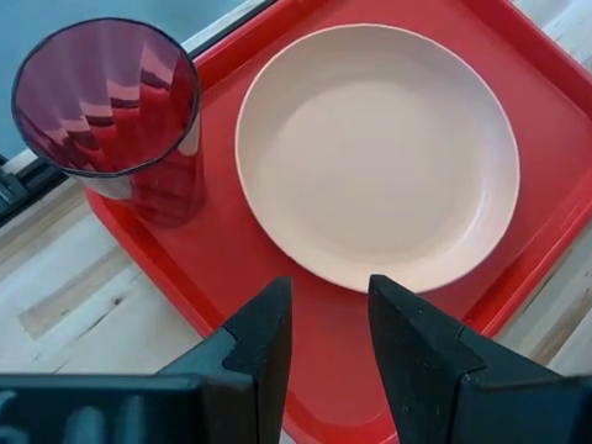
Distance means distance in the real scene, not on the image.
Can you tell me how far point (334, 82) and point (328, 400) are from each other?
28.6 cm

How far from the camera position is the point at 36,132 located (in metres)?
0.204

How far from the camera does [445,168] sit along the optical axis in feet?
1.240

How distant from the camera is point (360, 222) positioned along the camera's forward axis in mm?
356

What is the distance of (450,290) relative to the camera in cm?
35.5

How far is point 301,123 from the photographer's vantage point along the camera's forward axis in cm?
37.3

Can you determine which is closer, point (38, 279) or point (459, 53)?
point (38, 279)

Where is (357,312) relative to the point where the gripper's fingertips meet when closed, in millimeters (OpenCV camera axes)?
(41, 58, 232)

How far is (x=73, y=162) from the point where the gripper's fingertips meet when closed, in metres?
0.200

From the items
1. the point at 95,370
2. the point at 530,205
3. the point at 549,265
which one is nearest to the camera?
the point at 95,370

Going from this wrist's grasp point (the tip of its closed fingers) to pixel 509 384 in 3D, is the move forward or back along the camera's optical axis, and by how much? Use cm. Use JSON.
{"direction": "back", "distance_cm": 6.0}

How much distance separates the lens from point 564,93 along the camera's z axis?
1.383 ft

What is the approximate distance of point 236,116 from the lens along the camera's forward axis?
0.375 metres

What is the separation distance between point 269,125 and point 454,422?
325mm

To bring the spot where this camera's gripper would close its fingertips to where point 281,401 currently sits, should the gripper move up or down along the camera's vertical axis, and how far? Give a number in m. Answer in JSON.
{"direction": "down", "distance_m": 0.019}

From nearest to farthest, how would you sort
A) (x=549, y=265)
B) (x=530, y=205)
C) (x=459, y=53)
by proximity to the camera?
1. (x=549, y=265)
2. (x=530, y=205)
3. (x=459, y=53)

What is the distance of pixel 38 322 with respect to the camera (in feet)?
1.035

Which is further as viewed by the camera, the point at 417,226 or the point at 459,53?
the point at 459,53

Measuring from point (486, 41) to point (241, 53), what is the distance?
0.266m

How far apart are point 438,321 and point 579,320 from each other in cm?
37.7

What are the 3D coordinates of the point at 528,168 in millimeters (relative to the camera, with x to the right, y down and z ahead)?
(233, -54, 396)

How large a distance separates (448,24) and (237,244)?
330mm

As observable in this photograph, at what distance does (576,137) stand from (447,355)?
45.2cm

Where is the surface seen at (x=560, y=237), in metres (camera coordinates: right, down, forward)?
(0.242, 0.014, 0.361)

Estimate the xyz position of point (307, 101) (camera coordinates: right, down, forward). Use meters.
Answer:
(0.011, -0.113, 0.378)

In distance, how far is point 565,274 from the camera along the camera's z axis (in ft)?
1.226

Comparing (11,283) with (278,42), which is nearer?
(11,283)
